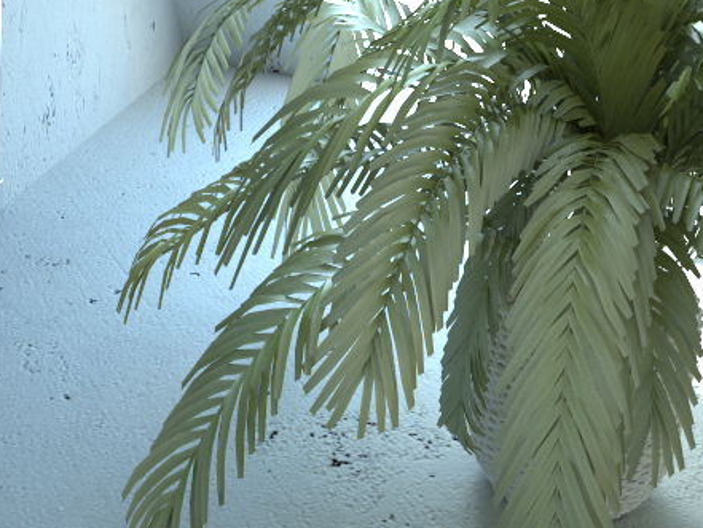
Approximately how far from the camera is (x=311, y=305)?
136 centimetres

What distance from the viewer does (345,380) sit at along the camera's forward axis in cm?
133

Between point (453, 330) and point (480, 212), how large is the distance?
221 mm

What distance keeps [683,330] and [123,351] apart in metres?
0.90

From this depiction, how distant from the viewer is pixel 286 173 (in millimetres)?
1477

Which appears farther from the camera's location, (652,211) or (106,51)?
(106,51)

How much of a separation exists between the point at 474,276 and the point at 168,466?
1.29 feet

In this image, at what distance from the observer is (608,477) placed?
131cm

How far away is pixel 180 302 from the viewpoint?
87.6 inches

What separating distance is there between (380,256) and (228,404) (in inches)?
7.7

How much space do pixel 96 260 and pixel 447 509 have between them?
0.82 meters

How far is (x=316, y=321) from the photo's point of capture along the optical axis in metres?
1.33

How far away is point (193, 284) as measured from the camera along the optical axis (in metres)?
2.28

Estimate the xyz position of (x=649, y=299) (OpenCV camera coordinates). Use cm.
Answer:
(32, 4, 151)

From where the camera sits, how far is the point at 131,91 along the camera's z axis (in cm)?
303

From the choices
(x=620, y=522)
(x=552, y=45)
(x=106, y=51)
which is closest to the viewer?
(x=552, y=45)

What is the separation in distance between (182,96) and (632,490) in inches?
32.1

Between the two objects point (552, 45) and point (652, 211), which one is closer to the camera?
point (652, 211)

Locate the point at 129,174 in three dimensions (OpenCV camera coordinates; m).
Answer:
(-0.42, -0.17, 2.68)

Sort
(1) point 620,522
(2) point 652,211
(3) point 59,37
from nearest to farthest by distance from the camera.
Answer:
(2) point 652,211
(1) point 620,522
(3) point 59,37

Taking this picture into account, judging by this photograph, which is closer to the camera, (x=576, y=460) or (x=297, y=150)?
(x=576, y=460)

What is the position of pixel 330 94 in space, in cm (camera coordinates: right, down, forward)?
(-2, -18, 149)

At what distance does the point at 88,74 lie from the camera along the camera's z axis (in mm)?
2756
